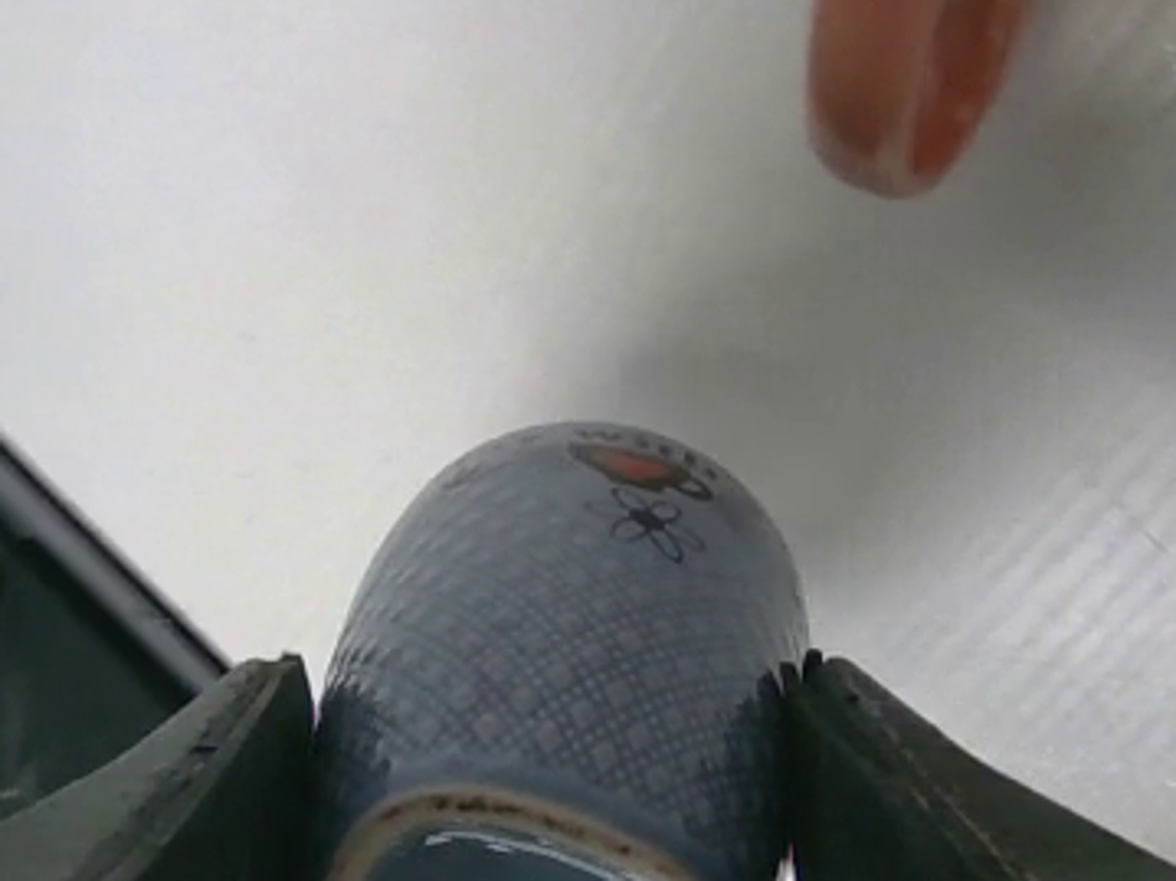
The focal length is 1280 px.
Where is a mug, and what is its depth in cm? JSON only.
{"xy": [548, 810], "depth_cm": 11.3}
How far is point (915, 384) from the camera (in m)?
0.207
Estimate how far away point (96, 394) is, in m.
0.311
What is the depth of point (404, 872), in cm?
11.5
